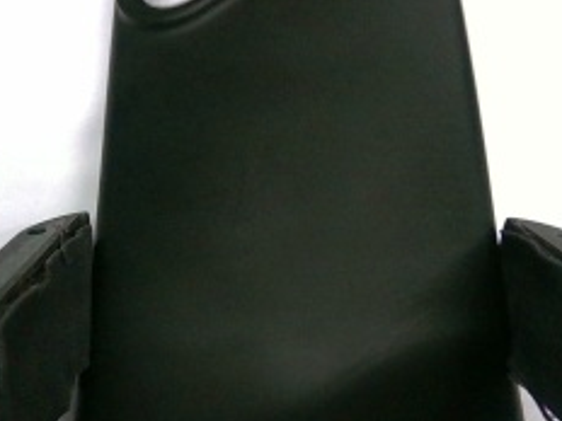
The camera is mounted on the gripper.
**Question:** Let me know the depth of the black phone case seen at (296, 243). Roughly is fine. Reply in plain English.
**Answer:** 99 millimeters from the camera.

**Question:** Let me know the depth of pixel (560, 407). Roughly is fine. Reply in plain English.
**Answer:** 82 millimeters from the camera.

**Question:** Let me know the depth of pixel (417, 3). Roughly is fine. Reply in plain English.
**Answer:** 125 millimeters from the camera.

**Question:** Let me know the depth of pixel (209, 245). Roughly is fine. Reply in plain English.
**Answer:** 98 millimeters from the camera.

